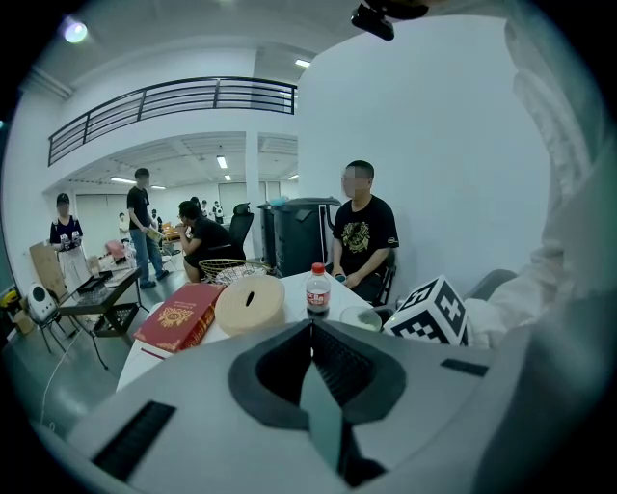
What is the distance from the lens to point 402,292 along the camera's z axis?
1.100 m

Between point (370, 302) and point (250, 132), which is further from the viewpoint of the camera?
point (250, 132)

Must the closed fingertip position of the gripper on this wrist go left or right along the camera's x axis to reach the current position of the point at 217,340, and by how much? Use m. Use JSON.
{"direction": "left", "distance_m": 0.235}

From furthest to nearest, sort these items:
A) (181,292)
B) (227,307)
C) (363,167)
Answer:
1. (363,167)
2. (181,292)
3. (227,307)

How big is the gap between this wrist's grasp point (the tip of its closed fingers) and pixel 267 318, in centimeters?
19.3

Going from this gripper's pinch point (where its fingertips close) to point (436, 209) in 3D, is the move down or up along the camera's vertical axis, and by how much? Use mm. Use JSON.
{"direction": "up", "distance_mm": 307}

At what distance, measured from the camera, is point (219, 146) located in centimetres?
274.3

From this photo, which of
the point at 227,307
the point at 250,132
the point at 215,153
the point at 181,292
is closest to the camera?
the point at 227,307

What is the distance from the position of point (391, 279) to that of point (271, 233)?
63.02 inches

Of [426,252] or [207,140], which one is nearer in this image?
[426,252]

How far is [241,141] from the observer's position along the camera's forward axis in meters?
2.751

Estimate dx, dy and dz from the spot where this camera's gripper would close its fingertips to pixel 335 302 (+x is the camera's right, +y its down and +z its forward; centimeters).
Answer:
(7.6, 12.4, 32.8)

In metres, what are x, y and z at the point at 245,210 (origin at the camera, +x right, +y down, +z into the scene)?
(-0.802, -0.457, 1.725)

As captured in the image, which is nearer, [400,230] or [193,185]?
[400,230]

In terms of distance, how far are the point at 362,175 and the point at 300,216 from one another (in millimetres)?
592

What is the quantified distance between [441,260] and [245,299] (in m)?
1.179

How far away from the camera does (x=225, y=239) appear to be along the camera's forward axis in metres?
1.457

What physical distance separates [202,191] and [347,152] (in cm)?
501.4

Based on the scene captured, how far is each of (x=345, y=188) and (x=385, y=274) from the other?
2.161 ft

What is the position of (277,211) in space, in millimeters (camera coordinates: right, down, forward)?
(-295, -329, 1321)

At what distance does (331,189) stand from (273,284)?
168.7cm

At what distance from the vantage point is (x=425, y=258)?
90.2 cm

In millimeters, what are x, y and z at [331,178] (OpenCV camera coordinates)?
(290, -884, 1745)

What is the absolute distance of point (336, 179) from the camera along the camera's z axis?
5.432ft

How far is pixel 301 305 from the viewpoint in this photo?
1.432ft

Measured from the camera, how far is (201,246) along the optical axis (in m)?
1.260

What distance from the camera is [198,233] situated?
123.3cm
